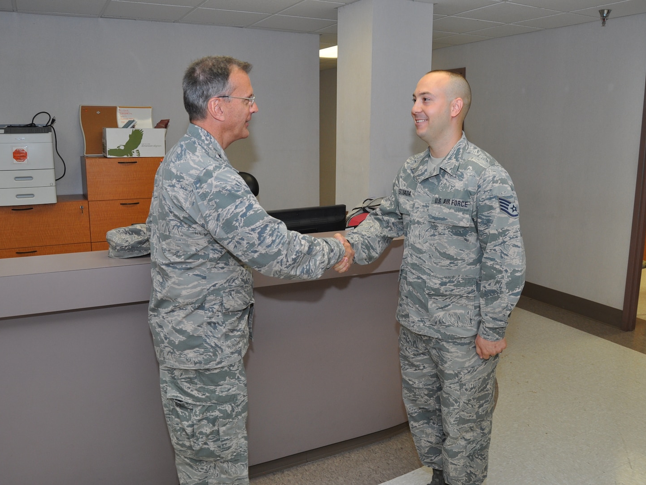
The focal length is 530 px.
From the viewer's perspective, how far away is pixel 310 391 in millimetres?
2531

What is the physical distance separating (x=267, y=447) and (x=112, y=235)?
1199mm

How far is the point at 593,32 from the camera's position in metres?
4.43

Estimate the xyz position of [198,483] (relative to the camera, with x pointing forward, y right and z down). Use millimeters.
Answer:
(1819, -426, 826)

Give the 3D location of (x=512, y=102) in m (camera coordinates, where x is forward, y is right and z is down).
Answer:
(5.25, 1.90, -1.40)

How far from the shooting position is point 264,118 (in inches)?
205

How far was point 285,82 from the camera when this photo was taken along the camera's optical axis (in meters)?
5.25

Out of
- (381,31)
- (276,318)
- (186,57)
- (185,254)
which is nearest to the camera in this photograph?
(185,254)

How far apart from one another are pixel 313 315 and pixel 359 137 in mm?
1839

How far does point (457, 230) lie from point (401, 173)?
1.25 feet

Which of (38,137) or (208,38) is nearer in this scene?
(38,137)

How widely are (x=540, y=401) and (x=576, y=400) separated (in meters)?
0.22

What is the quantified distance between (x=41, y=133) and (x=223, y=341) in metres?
3.07

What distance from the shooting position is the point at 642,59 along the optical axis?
411 cm

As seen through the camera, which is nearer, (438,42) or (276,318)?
(276,318)

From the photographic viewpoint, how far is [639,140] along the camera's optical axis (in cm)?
418

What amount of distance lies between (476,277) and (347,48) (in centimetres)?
264

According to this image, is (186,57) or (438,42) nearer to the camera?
(186,57)

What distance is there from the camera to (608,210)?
447cm

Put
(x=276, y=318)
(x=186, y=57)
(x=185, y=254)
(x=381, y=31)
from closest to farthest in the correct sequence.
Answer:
1. (x=185, y=254)
2. (x=276, y=318)
3. (x=381, y=31)
4. (x=186, y=57)

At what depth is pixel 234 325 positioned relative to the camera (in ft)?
5.73

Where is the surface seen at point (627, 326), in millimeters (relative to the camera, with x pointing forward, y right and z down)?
(4371, 2543, 698)

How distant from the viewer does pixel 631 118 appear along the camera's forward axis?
4.21 meters
